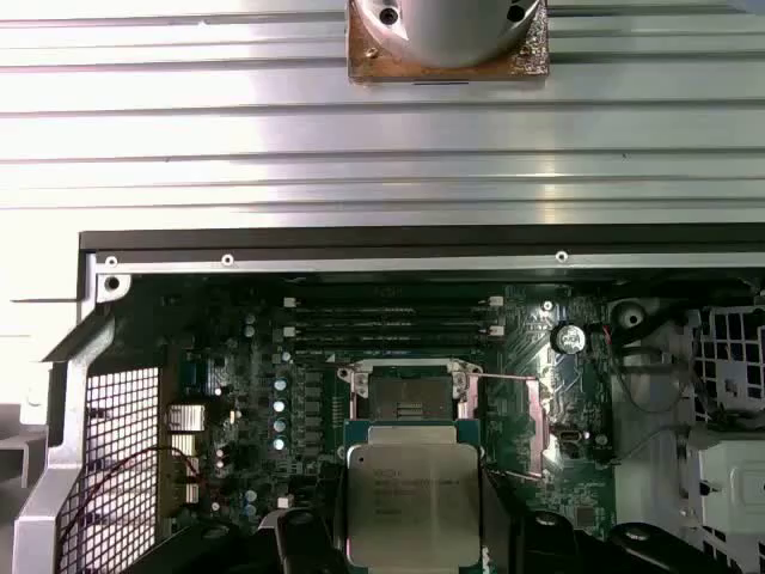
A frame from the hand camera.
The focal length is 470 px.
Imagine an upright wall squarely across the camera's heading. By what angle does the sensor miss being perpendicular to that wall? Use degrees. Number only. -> 6
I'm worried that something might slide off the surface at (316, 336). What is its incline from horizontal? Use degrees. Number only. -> 7
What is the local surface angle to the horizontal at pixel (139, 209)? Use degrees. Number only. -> 0
